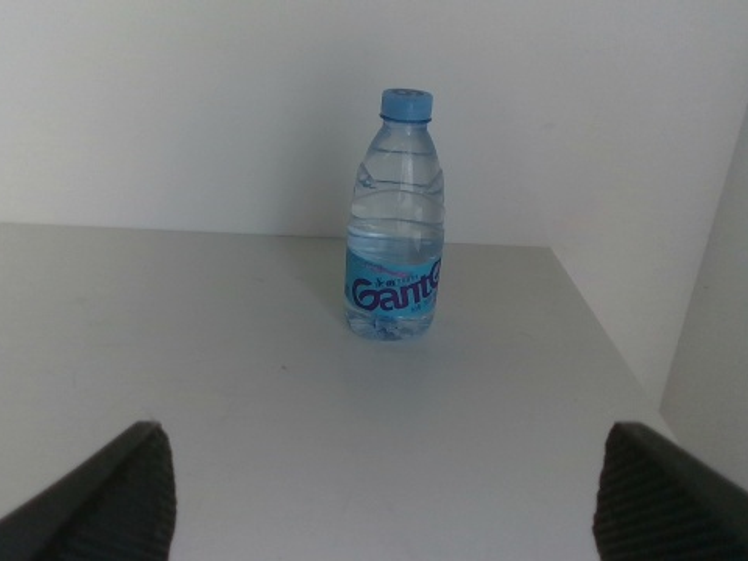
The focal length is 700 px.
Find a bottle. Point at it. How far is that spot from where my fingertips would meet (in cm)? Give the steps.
Where the fingertips would meet: pixel (392, 467), depth ≈ 11.9 cm
Bottle: pixel (396, 208), depth ≈ 47.0 cm
Ahead = object depth - fingertip depth = 47.0 - 11.9 = 35.1 cm
Right of the fingertips ≈ 2.2 cm
Down from the fingertips ≈ -7.9 cm
Total distance = sqrt(ahead^2 + right^2 + down^2) = sqrt(35.1^2 + 2.2^2 + (-7.9)^2) = 36.0 cm
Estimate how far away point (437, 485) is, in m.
0.38
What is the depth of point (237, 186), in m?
0.64
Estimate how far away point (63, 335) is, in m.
0.48
